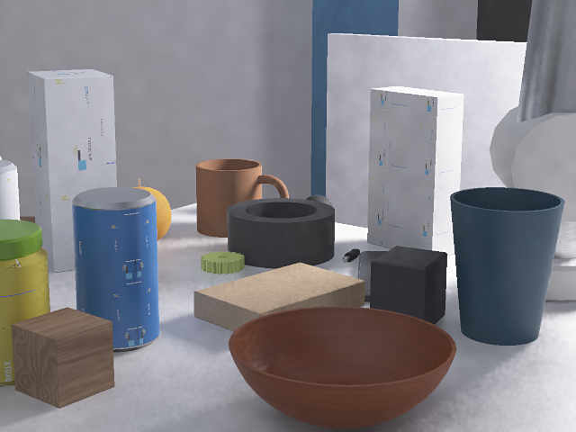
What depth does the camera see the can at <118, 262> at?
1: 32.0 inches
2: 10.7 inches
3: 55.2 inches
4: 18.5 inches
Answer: 1
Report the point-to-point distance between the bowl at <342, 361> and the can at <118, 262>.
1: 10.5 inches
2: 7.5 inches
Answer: 2
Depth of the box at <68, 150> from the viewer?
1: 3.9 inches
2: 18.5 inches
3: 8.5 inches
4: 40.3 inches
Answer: 4
